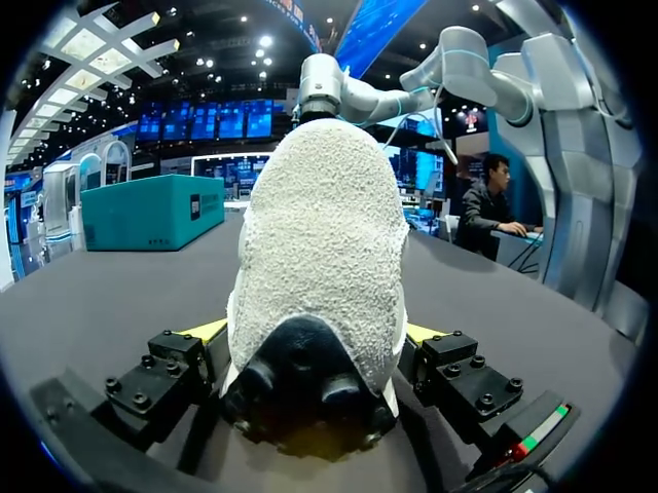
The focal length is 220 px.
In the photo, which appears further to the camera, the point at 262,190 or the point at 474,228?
the point at 474,228

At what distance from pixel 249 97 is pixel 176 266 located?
18.949 ft

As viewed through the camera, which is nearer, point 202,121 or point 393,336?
point 393,336

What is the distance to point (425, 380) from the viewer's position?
0.218ft

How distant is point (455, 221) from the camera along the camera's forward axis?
5.220 ft

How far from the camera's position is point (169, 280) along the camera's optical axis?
0.222 meters

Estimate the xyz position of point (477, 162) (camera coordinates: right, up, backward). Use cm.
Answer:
(333.7, 179.1, -355.4)

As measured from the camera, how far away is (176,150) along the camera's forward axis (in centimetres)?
408.1

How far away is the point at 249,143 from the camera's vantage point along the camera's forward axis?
478.9 centimetres

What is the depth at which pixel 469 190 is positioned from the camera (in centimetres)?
127.1

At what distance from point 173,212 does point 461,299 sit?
0.455 meters

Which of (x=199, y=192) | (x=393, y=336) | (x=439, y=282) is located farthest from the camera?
(x=199, y=192)

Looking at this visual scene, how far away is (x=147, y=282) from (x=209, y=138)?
549.6 centimetres

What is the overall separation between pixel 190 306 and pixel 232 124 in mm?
5606

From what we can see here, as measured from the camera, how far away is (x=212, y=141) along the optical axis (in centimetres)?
441.3

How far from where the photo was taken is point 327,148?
62 mm

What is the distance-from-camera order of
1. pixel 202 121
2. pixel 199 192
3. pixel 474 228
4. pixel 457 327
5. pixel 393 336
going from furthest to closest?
pixel 202 121 → pixel 474 228 → pixel 199 192 → pixel 457 327 → pixel 393 336

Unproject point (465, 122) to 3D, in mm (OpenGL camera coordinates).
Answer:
(3287, 2839, -3606)

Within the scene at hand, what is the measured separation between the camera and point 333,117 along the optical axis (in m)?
0.347

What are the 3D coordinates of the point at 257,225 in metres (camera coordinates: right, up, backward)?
(-0.019, 0.006, -0.062)

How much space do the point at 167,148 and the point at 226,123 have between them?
1640mm

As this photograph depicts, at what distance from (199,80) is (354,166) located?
19.953 feet

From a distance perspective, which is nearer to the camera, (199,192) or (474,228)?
(199,192)
